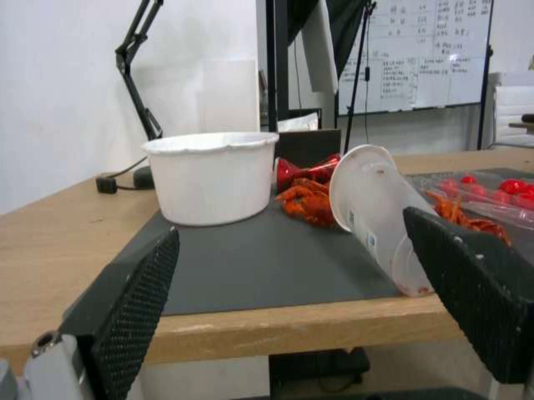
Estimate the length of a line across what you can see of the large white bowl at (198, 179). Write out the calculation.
Real size ≈ 17.7 cm
Edges: (154, 182), (271, 175)
Size in the image = √((271 − 154)² + (182 − 175)²) = 117 px
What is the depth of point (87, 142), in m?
0.815
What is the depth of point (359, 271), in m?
0.267
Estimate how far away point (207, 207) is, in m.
0.383
